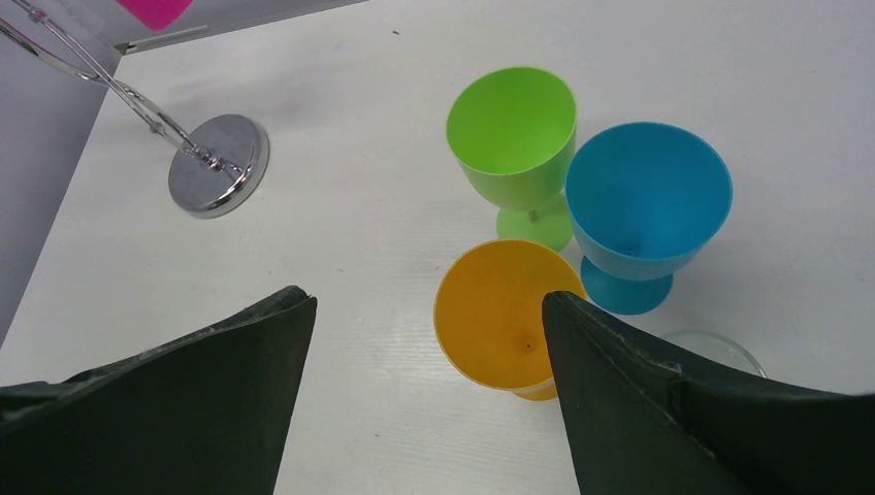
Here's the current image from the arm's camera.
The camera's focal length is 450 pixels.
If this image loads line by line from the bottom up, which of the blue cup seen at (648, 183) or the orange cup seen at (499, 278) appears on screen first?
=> the orange cup
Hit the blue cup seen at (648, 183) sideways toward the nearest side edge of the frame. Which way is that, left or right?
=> right
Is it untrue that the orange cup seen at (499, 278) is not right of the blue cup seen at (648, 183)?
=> no
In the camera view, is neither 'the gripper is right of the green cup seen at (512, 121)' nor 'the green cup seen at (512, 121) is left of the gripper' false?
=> no
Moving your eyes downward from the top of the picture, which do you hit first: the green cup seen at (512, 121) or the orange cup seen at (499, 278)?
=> the green cup
